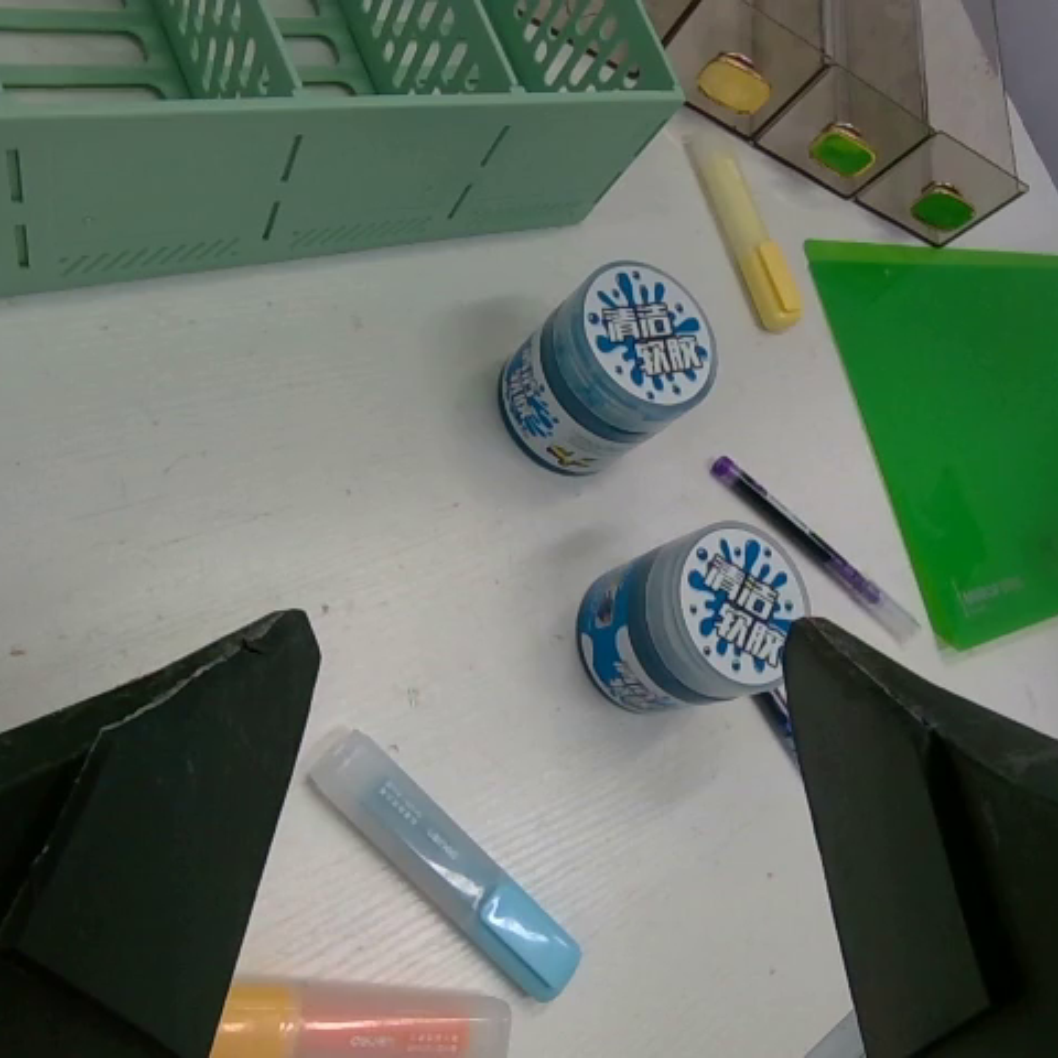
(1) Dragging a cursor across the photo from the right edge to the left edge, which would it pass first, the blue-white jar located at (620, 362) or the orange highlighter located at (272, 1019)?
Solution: The blue-white jar
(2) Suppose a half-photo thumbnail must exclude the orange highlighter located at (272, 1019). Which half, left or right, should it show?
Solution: Right
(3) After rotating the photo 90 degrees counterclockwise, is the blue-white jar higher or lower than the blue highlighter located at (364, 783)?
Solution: Higher
